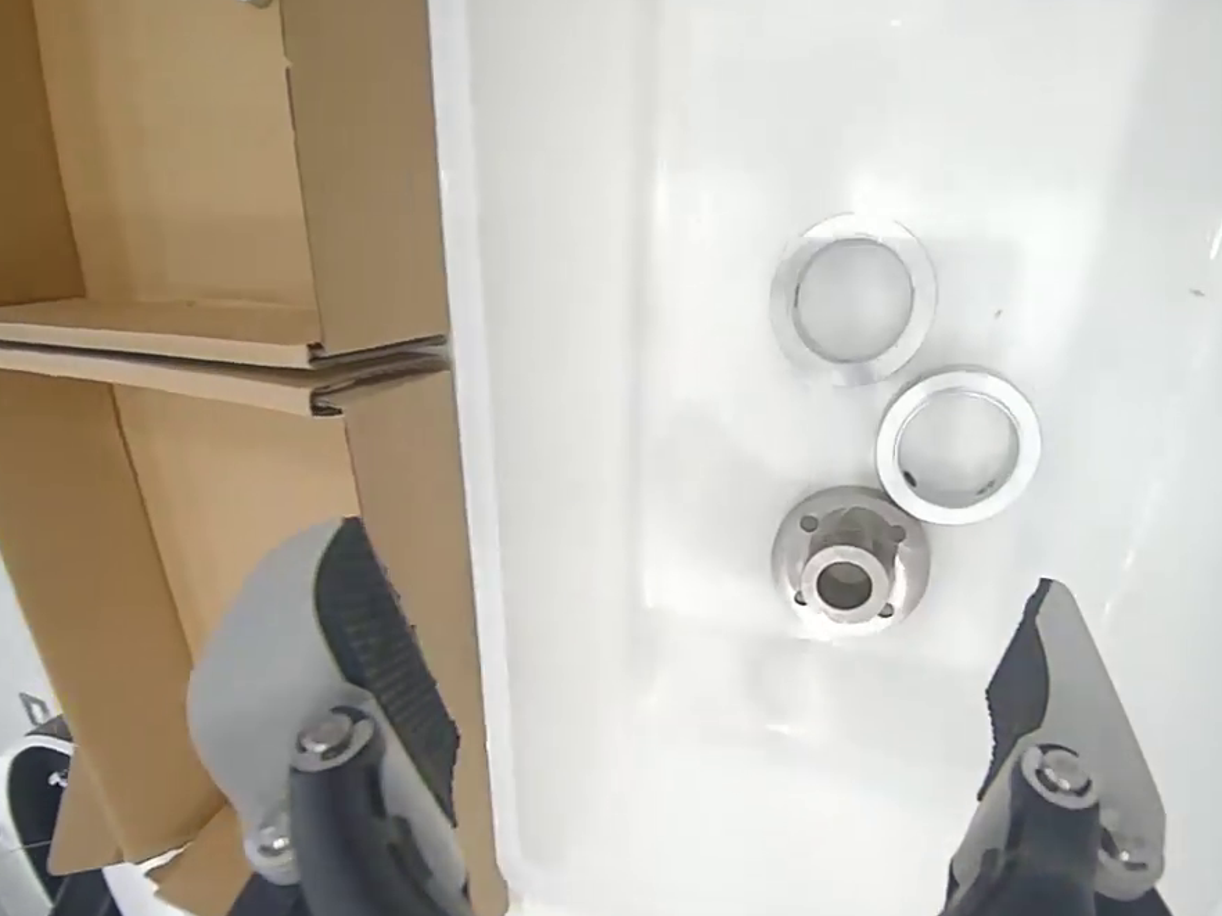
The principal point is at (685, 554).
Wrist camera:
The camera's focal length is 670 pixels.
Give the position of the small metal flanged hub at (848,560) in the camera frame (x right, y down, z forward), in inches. [2.0, 0.1, 8.7]
